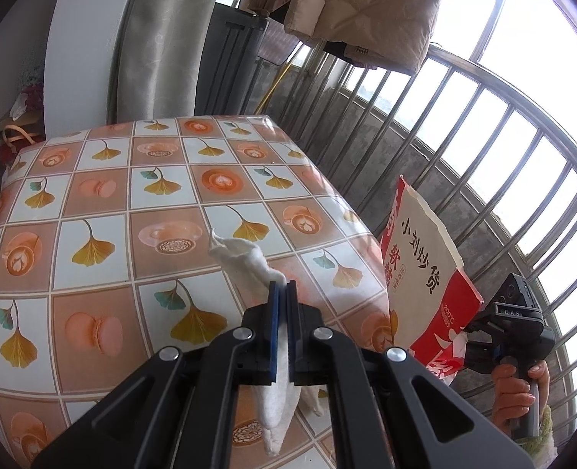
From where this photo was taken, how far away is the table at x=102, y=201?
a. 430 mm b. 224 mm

b

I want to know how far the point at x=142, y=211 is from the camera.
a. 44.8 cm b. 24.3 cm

b

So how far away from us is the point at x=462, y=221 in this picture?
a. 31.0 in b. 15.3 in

a

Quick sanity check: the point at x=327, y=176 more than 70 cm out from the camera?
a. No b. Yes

b

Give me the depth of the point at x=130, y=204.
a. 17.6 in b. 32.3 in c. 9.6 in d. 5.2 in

c

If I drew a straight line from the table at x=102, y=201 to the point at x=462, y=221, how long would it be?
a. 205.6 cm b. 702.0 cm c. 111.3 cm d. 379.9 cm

c

